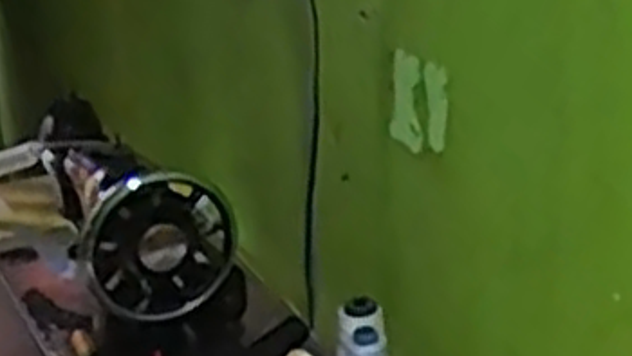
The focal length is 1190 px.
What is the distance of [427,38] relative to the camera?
963 millimetres

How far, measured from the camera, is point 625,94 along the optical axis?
0.773 m

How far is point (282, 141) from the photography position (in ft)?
4.417

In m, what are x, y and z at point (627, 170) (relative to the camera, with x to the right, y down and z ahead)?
(0.206, -0.005, 0.789)

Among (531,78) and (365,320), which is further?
(365,320)

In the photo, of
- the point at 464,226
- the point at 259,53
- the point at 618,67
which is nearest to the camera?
the point at 618,67

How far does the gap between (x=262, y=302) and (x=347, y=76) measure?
227mm

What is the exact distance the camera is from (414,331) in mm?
1076

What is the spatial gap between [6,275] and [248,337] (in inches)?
11.94

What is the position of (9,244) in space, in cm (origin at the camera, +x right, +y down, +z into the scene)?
(-36.3, 7.9, 141.4)

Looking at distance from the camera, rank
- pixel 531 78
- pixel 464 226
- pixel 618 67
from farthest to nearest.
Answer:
pixel 464 226
pixel 531 78
pixel 618 67

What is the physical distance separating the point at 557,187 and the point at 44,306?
58.4cm

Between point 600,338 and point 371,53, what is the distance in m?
0.354

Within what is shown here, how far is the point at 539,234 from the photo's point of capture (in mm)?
891

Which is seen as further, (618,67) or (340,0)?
(340,0)

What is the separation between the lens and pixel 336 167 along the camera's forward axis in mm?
1175

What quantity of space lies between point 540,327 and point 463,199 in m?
0.138

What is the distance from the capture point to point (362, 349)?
97.8 cm

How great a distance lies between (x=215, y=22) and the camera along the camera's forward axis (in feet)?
4.516

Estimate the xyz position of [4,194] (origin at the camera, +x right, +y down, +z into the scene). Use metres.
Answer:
(-0.393, 0.021, 1.504)

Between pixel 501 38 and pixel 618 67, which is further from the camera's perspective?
pixel 501 38

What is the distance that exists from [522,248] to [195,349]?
0.331 metres
